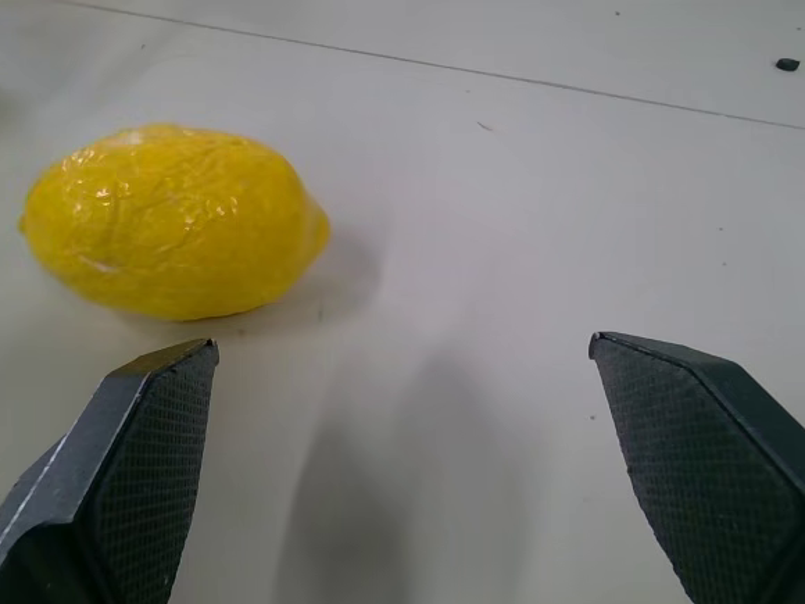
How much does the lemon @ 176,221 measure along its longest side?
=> 3.1 in.
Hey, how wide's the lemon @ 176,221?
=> 2.0 in.
